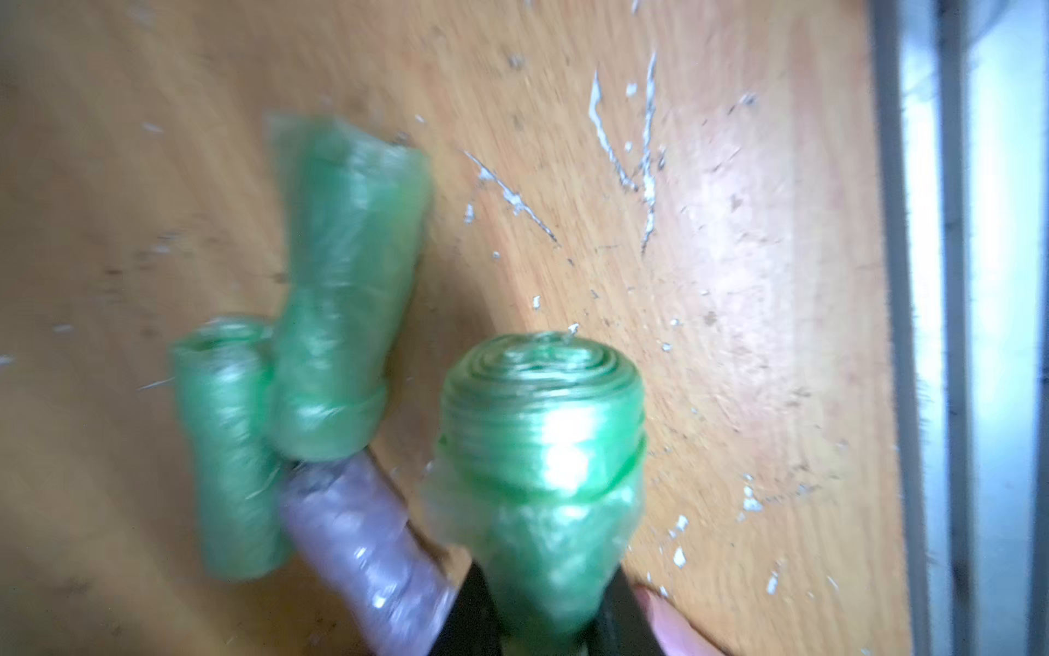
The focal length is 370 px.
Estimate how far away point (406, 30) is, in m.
0.124
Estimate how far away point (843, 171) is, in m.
0.126
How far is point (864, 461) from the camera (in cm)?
15.4
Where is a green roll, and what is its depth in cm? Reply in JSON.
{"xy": [220, 361], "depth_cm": 12.9}
